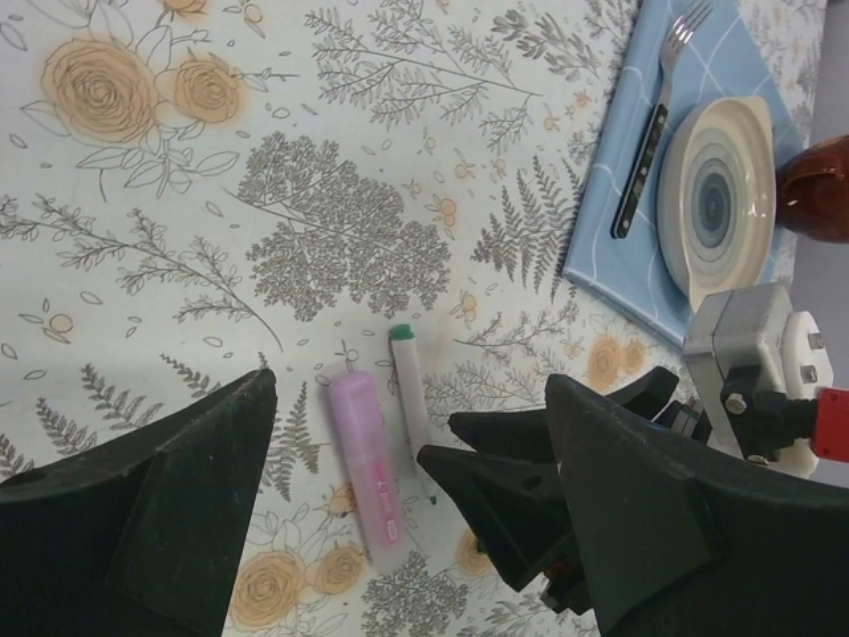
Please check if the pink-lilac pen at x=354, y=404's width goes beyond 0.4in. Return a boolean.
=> true
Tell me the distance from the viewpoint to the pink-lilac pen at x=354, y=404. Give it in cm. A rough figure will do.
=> roughly 26cm
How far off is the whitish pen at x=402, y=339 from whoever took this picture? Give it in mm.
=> roughly 292mm
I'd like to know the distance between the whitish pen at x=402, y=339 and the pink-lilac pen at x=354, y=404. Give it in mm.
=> roughly 50mm
